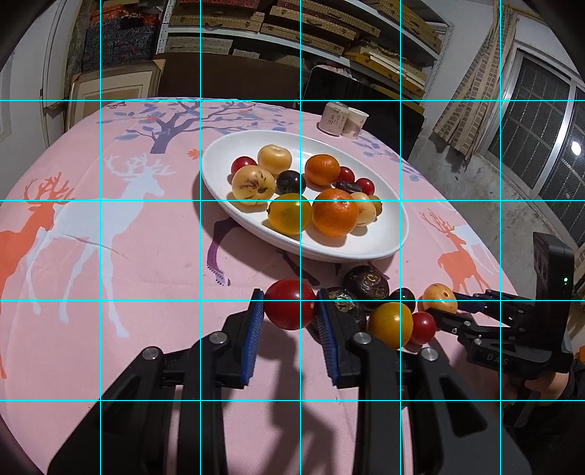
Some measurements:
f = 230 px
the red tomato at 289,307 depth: 11 cm.
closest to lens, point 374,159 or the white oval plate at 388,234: The white oval plate at 388,234.
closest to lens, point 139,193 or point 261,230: Point 261,230.
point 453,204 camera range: 130 cm.
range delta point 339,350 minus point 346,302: -8 cm.
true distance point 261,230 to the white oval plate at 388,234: 16 cm.
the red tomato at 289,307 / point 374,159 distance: 50 cm.
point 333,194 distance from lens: 20 cm.
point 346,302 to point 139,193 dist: 23 cm.
